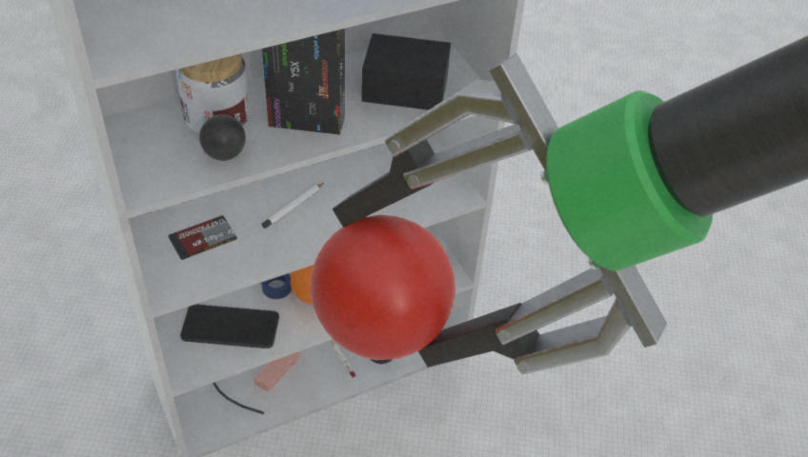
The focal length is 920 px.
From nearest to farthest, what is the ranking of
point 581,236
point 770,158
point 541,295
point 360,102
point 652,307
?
point 770,158 → point 581,236 → point 652,307 → point 541,295 → point 360,102

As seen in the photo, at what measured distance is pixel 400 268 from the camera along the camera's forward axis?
358 mm

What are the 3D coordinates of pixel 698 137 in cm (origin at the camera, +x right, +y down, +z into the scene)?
(9.1, -2.8, 28.3)

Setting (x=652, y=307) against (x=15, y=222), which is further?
(x=15, y=222)

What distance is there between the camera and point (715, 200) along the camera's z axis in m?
0.291

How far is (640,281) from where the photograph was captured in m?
0.339

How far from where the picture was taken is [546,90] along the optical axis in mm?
2232

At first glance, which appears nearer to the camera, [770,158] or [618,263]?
[770,158]

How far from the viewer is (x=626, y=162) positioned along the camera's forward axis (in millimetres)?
291

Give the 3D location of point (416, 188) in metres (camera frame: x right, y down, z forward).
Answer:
(0.005, -0.015, 0.354)

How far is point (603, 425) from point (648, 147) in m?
1.380

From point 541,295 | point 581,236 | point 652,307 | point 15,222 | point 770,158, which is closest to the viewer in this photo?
point 770,158

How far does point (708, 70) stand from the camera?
231.6cm

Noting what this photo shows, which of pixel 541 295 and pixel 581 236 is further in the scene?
pixel 541 295

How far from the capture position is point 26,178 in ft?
6.394

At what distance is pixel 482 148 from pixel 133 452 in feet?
4.415

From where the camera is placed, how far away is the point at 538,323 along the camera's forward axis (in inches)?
13.76

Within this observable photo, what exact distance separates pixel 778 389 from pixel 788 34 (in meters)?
1.170

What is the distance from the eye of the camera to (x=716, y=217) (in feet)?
6.432

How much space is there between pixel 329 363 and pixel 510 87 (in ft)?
4.507

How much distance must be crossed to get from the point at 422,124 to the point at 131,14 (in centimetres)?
78.1

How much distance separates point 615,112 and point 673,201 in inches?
1.35

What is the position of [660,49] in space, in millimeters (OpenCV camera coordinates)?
(661, -460, 2369)
